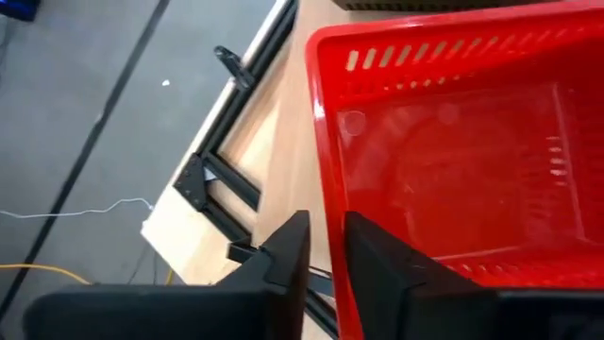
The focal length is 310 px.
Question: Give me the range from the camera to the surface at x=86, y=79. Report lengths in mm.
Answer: About 1792 millimeters

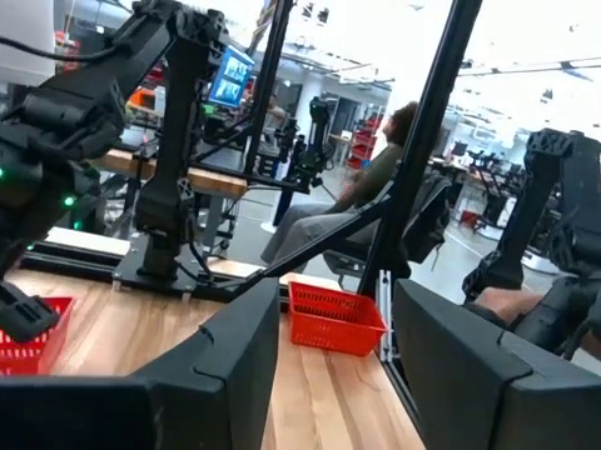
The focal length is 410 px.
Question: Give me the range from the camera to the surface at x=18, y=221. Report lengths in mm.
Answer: About 304 millimeters

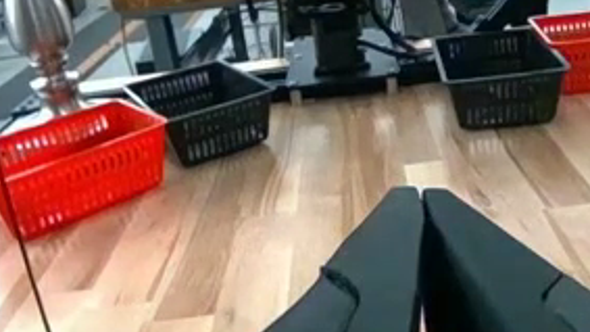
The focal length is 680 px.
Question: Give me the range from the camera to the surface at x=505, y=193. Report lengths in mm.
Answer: About 511 millimeters

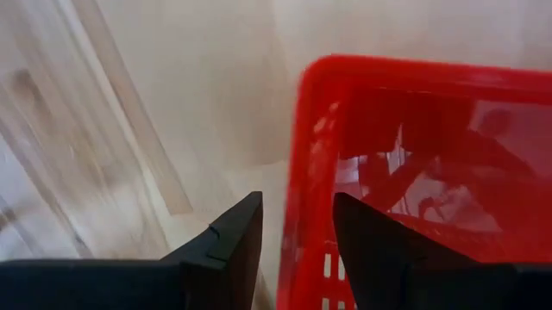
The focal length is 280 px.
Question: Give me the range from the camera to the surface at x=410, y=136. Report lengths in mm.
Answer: About 124 millimeters

